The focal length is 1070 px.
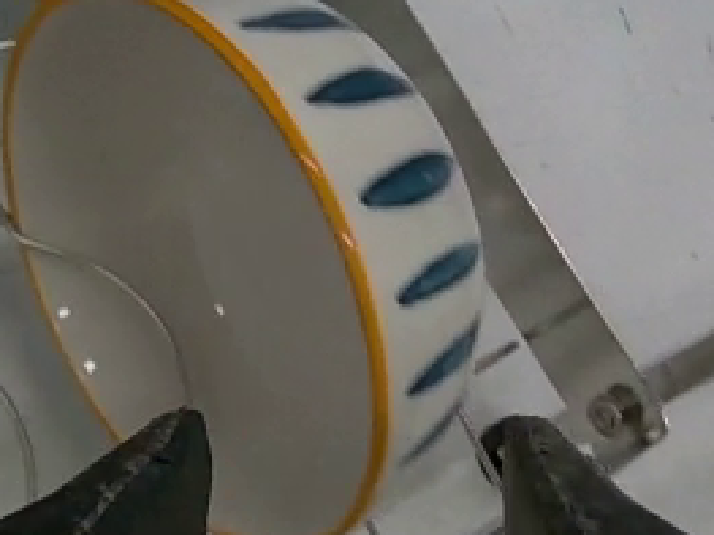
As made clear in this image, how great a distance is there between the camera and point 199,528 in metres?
0.145

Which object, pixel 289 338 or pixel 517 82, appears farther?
pixel 517 82

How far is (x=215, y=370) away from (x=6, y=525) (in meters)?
0.108

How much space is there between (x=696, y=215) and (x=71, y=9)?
0.286 meters

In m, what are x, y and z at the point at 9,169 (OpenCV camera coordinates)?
(-0.073, -0.020, 0.227)

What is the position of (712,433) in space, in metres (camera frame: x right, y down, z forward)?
(0.124, 0.058, 0.366)

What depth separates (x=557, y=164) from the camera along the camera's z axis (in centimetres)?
38.8

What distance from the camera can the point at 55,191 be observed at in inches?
8.75

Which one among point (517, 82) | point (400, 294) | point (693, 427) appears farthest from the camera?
point (517, 82)

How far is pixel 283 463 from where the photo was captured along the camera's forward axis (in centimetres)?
19.6

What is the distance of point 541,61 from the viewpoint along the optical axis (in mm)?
406

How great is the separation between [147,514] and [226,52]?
0.075 metres

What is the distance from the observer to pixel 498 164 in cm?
27.9

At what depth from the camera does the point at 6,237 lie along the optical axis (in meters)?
0.284

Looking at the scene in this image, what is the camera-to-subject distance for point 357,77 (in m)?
0.169

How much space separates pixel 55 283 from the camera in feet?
0.784

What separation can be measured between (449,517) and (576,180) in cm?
14.2

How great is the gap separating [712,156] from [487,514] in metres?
0.195

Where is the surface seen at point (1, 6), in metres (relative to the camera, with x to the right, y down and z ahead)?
(-0.101, -0.074, 0.310)

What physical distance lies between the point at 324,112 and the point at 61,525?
0.081 metres

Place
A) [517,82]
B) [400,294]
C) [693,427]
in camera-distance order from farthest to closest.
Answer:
[517,82]
[693,427]
[400,294]

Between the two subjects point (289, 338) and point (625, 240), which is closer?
point (289, 338)
